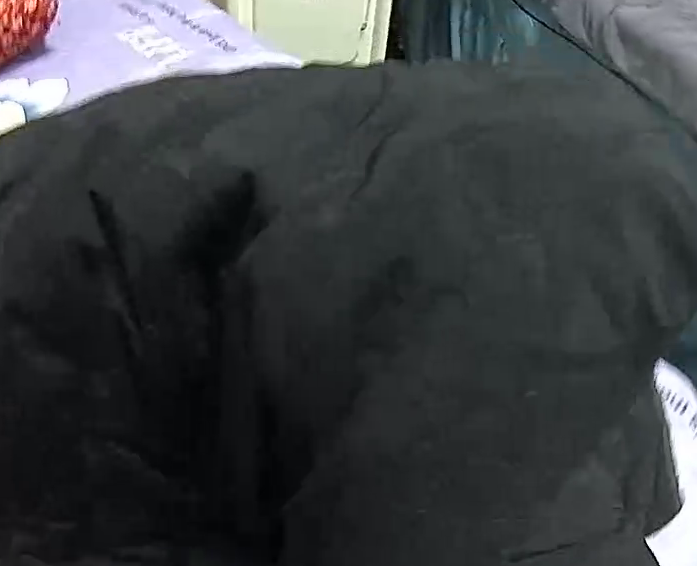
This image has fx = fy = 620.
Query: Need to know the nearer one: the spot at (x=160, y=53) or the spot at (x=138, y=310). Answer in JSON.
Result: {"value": "spot at (x=138, y=310)"}
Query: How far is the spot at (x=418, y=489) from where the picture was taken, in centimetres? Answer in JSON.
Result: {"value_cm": 9.2}
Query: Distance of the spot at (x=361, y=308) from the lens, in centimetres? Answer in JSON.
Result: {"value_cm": 9.9}
